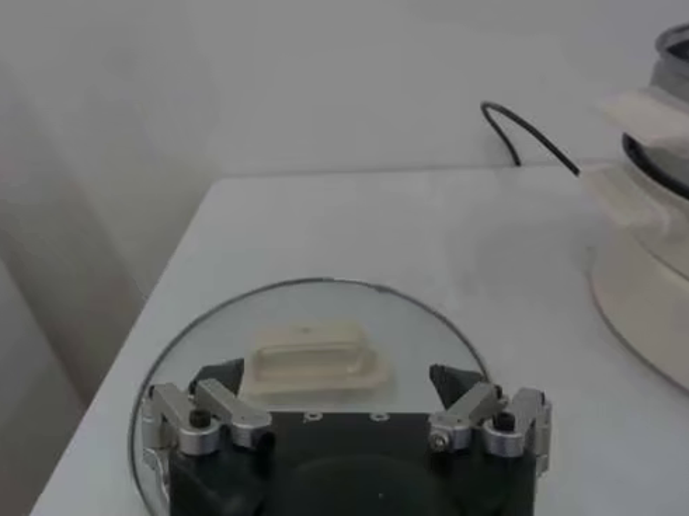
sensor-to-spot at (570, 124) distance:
0.666 m.
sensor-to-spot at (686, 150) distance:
0.295 m.
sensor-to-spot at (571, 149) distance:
0.689 m.
